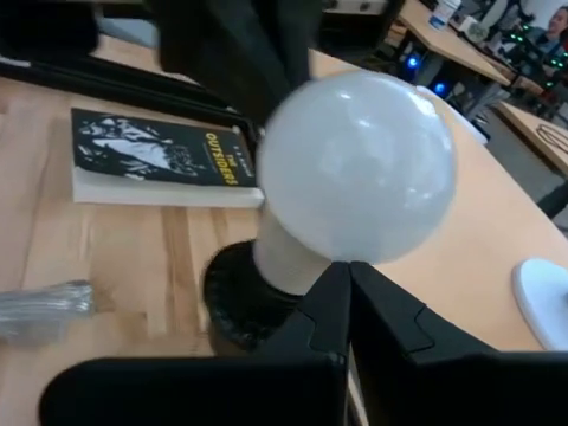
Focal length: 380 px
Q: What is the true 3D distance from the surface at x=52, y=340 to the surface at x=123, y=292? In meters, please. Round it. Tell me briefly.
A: The surface at x=52, y=340 and the surface at x=123, y=292 are 0.06 meters apart.
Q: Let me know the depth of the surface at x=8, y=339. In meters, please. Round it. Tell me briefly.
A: From the viewpoint of this photo, the surface at x=8, y=339 is 0.29 meters away.
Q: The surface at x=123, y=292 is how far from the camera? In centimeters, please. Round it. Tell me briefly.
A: The distance from the camera to the surface at x=123, y=292 is 35 centimeters.
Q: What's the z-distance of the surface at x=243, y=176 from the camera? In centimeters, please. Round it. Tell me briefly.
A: The surface at x=243, y=176 sits 50 centimeters from the camera.
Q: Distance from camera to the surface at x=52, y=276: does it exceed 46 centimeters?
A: Nope
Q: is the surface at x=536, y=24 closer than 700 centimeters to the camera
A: Yep
